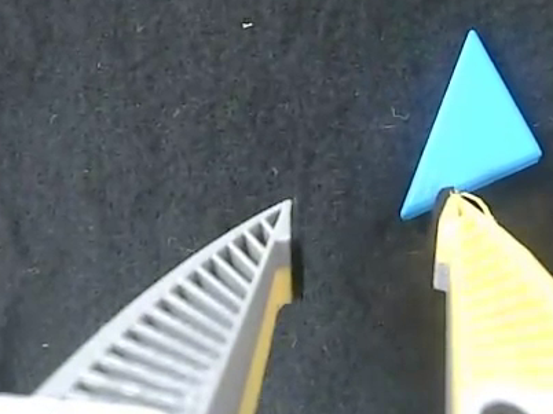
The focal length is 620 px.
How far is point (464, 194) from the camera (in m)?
0.142
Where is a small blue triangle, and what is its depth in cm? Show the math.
Pixel: (476, 132)
Endpoints: (434, 122), (538, 162)
Size in pixels = √((538 - 434)² + (162 - 122)²) = 111 px
Actual size ≈ 2.4 cm
Distance from the camera = focal length · actual size / size in pixels = 620 · 2.4 / 111 = 13.4 cm
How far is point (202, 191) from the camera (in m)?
0.161
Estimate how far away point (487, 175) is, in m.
0.138
